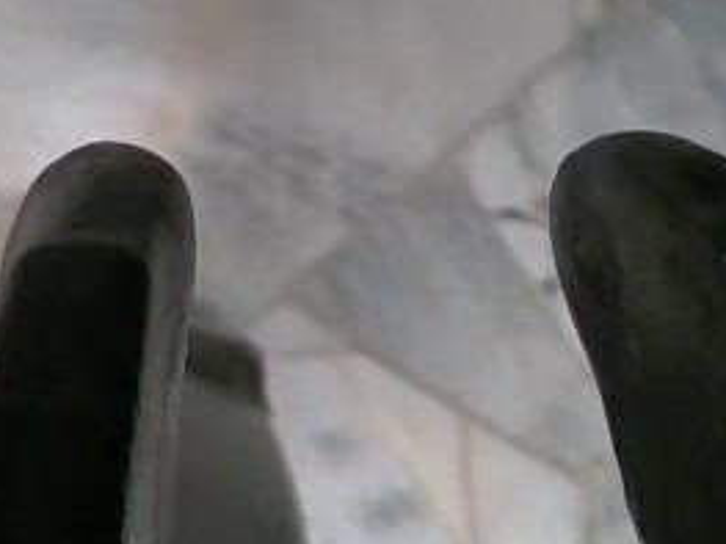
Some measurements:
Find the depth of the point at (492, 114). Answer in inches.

I'd estimate 25.8 inches.

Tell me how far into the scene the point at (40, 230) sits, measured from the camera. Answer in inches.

Approximately 3.2 inches.

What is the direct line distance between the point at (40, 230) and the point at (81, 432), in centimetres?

Estimated: 2.5 centimetres.

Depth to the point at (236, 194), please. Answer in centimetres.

About 63.0 centimetres.

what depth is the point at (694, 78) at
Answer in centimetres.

Estimated at 67.8 centimetres.

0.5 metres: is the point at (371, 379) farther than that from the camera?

Yep

